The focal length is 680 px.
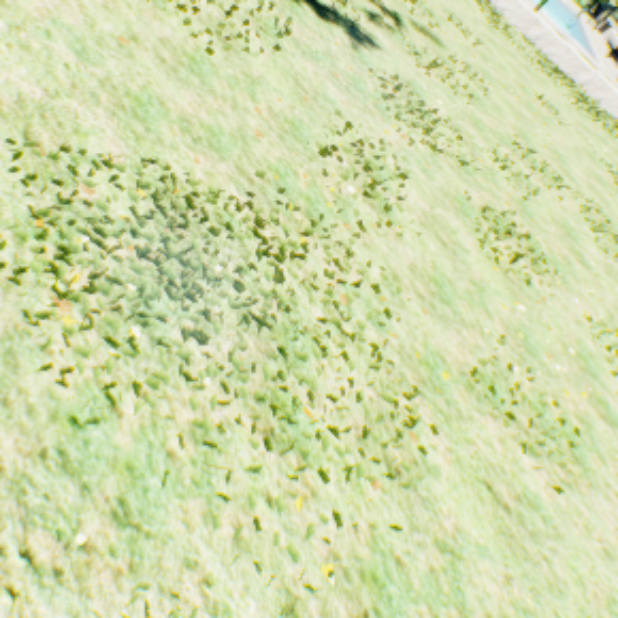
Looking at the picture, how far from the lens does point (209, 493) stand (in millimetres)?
4767

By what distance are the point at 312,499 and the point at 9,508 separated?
219 centimetres

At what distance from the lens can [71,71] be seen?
610cm

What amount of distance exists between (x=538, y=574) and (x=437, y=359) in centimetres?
205

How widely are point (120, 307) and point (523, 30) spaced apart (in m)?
24.0

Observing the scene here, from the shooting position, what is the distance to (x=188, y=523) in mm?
4515

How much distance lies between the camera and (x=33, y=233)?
15.9ft

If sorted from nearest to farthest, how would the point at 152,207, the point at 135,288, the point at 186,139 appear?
the point at 135,288, the point at 152,207, the point at 186,139

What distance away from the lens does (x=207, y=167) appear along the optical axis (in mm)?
6699

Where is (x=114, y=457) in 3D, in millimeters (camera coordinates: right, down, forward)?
(-1203, 859, 4431)

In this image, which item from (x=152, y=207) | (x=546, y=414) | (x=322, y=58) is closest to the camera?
(x=152, y=207)

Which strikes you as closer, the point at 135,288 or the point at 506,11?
the point at 135,288

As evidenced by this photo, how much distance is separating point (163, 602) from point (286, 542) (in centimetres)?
103

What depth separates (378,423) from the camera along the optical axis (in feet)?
20.7

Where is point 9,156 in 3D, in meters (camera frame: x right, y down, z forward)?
(-2.32, -1.18, 5.07)

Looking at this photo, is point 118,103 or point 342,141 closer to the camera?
point 118,103

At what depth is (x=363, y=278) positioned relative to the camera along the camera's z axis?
7.46m

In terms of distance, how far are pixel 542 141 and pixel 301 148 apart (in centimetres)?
1008

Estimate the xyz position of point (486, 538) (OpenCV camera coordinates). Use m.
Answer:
(1.50, 1.85, 6.42)

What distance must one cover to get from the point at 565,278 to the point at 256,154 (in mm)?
6417

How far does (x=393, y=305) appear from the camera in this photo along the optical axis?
7536mm

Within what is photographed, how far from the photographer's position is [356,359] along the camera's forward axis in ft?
21.6

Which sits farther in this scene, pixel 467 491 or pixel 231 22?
pixel 231 22
